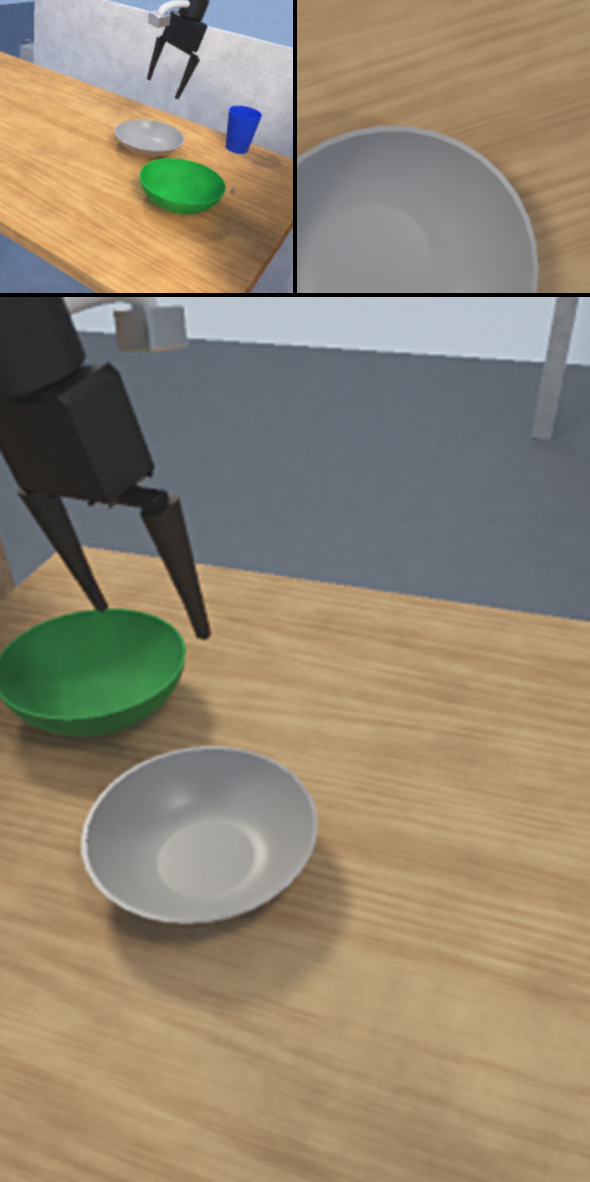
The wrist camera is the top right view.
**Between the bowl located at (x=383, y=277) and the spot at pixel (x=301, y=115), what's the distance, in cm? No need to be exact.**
That's roughly 11 centimeters.

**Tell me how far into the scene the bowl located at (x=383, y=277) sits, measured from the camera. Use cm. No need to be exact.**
Around 35 centimeters.

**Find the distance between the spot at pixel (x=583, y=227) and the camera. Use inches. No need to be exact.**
It's roughly 16 inches from the lens.

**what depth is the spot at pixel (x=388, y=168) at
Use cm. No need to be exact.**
Depth: 34 centimeters.

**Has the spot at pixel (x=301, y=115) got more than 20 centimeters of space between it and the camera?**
Yes

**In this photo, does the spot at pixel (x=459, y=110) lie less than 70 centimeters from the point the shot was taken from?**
Yes

